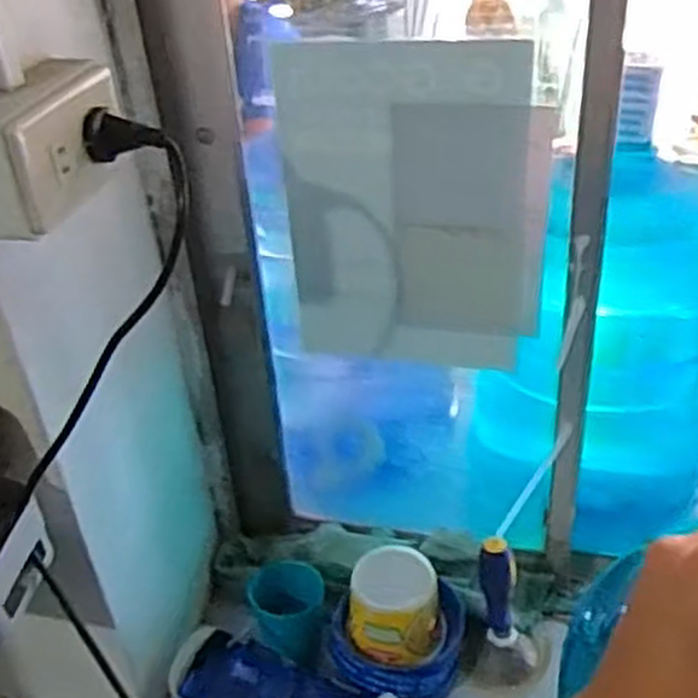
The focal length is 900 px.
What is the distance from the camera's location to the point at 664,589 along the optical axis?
1.262ft

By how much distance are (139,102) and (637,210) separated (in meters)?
0.419

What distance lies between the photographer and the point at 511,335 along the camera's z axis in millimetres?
794

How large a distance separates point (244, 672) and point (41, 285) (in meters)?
0.430

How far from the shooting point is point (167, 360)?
0.786m

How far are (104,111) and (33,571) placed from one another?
33.4 centimetres

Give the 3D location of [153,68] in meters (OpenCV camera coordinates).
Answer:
(-0.153, -0.218, 0.715)

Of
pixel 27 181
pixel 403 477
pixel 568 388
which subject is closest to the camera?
pixel 27 181

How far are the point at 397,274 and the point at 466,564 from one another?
311 mm

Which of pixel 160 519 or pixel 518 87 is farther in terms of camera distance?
pixel 160 519

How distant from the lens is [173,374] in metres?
0.799

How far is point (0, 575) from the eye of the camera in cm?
60.8

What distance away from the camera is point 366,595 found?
0.816 meters

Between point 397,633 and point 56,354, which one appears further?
point 397,633

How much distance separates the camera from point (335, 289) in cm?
81.4

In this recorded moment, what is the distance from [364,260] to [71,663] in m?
0.471

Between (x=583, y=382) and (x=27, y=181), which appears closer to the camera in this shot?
(x=27, y=181)

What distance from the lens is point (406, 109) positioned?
2.338 feet

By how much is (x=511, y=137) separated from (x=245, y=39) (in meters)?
0.223

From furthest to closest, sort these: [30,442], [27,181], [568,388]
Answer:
[568,388], [30,442], [27,181]

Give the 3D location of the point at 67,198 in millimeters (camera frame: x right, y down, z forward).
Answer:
(-178, -94, 568)

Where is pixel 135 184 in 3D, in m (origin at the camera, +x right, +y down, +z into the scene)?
(-0.173, -0.132, 0.733)

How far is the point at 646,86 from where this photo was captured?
2.541 feet
